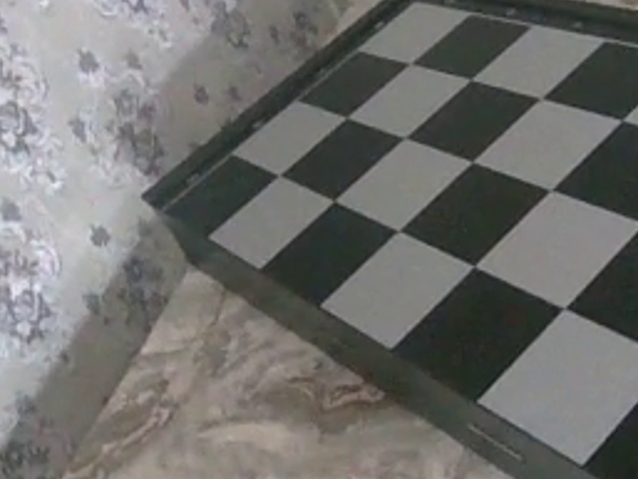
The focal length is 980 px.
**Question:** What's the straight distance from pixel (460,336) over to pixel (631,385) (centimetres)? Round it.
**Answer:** roughly 6 cm

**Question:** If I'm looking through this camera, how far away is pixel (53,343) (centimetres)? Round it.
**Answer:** roughly 47 cm

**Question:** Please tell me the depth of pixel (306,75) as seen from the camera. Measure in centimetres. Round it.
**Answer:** roughly 46 cm

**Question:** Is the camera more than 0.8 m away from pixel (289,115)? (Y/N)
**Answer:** N

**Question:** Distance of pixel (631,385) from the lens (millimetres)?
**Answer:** roughly 258 mm

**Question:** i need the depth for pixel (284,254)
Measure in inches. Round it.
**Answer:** roughly 15 in

